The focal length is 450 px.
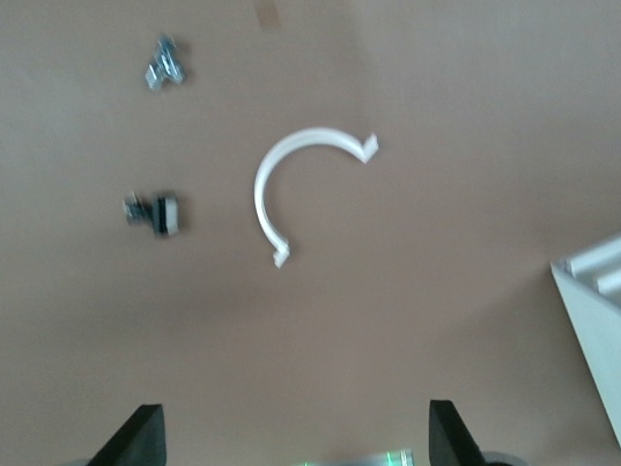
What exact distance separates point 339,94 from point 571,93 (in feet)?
0.935

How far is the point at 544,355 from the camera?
62.5cm

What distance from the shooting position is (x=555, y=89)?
1.758 feet

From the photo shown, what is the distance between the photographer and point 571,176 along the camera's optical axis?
1.842ft

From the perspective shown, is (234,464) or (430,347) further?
(234,464)

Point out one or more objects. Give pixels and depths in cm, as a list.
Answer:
- white curved strip [268,172]: 56.1 cm

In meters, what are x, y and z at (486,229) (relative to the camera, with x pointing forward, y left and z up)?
(0.581, -0.232, 0.004)

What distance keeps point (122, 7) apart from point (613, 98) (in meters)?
0.597

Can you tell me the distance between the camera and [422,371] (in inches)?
24.99

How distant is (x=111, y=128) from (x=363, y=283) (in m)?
0.375

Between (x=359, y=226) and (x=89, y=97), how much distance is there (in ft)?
1.201

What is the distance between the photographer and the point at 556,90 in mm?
536

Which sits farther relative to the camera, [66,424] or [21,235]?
[66,424]

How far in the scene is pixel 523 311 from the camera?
23.97 inches

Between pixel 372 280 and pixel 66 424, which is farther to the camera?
pixel 66 424

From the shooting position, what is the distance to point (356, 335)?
2.043 ft

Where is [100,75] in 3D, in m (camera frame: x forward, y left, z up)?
(0.545, 0.251, 0.188)

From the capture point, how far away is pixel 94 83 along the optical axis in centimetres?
54.8
